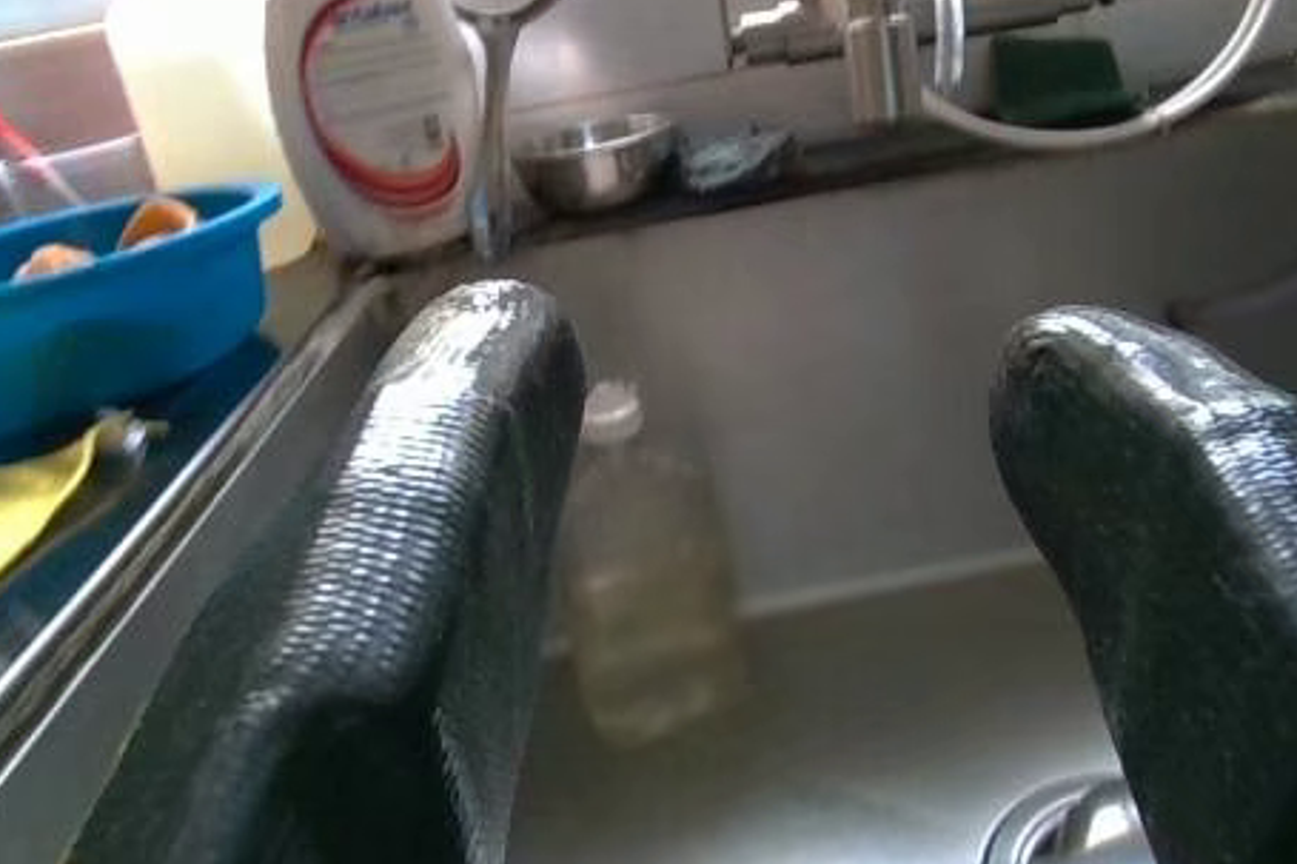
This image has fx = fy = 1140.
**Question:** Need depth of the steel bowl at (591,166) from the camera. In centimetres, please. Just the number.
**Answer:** 54.3

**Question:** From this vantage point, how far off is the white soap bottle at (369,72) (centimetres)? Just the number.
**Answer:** 52.1

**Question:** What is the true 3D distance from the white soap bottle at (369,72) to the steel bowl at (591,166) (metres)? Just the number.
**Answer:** 0.110

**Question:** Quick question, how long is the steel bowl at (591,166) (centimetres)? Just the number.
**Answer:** 7.5

